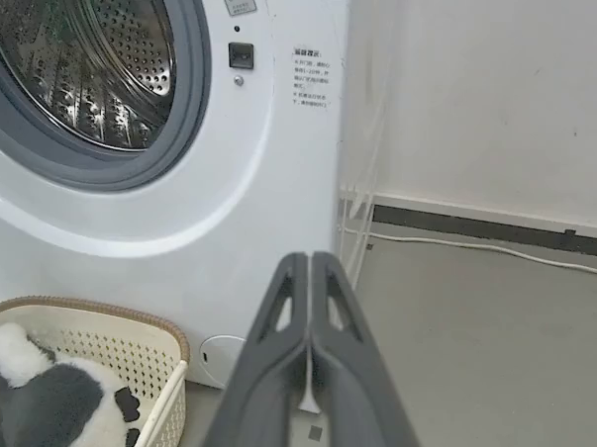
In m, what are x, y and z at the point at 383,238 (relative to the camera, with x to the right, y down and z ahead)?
(0.182, 0.032, 1.037)

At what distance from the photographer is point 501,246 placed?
39.33 inches

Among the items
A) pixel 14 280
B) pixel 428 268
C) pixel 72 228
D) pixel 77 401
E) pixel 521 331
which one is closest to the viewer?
pixel 77 401

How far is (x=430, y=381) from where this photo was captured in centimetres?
72.8

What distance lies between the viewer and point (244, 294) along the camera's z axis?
556mm

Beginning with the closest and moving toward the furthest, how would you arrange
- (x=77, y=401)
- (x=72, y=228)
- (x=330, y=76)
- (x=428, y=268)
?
(x=330, y=76), (x=77, y=401), (x=72, y=228), (x=428, y=268)

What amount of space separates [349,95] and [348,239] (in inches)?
8.36

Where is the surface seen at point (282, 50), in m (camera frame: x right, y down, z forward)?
(-0.013, -0.141, 0.400)

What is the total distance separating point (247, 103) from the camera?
0.452 meters

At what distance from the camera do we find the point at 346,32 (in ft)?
1.242

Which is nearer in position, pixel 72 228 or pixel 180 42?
pixel 180 42

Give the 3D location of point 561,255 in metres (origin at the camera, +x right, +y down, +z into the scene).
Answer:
(0.532, 0.065, 0.974)

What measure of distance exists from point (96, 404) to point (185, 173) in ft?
0.933

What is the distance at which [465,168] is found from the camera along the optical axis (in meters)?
0.959

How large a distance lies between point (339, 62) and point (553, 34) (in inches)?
23.49

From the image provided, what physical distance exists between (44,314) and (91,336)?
0.069m

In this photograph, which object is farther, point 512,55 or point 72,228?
point 512,55

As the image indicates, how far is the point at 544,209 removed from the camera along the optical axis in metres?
0.955

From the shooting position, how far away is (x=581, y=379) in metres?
0.728

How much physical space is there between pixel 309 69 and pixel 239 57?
7.2 cm

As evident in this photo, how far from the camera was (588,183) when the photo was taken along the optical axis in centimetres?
90.9

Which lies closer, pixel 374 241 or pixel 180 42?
pixel 180 42

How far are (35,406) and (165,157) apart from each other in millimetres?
322
